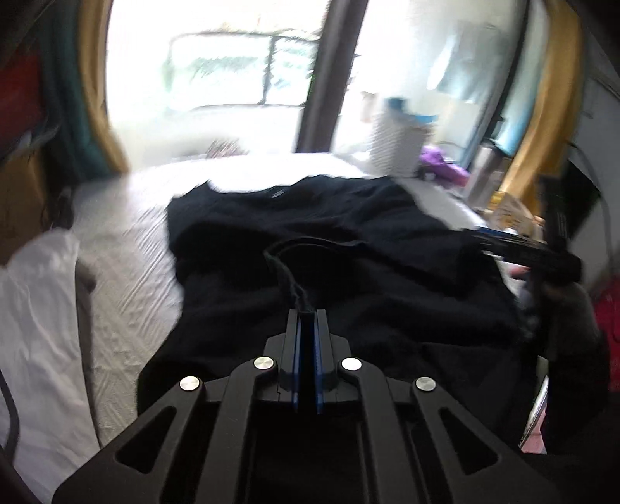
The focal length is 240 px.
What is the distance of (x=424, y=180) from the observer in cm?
47.7

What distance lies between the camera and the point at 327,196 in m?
0.33

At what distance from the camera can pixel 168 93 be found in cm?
117.0

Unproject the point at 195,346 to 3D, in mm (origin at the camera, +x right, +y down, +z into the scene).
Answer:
(-79, 63, 146)

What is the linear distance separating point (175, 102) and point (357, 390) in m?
1.90

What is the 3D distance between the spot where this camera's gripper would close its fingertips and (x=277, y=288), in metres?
0.07

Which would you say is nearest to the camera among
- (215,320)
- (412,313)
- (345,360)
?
(345,360)

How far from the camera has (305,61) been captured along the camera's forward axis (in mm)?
1400

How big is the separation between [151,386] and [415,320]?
8.88 inches

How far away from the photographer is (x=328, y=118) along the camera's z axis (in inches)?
17.78

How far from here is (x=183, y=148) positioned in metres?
1.46

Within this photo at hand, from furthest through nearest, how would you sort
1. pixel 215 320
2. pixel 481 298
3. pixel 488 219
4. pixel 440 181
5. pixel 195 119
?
1. pixel 195 119
2. pixel 440 181
3. pixel 488 219
4. pixel 481 298
5. pixel 215 320

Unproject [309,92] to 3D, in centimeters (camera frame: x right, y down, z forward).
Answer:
(0.4, -35.6, 42.8)

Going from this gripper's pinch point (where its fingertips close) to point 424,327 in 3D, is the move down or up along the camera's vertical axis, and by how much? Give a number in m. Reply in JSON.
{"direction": "down", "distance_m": 0.032}

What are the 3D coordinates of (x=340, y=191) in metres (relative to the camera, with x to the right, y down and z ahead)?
(0.049, -0.098, 0.346)

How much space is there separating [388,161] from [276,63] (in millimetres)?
1593

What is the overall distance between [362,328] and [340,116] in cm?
46.1

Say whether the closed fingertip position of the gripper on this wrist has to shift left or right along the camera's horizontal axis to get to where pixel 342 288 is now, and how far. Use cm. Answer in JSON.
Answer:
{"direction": "right", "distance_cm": 3.3}

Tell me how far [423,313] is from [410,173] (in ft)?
1.18

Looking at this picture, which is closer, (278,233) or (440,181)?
(278,233)

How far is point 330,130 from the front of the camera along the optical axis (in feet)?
1.56

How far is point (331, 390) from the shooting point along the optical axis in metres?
0.07

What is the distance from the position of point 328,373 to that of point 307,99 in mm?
534

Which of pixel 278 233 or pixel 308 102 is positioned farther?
pixel 308 102

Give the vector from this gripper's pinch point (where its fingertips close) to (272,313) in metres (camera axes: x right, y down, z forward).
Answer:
(-0.027, 0.009, 0.049)

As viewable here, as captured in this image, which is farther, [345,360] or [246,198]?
[246,198]

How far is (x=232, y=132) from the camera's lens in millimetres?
1552
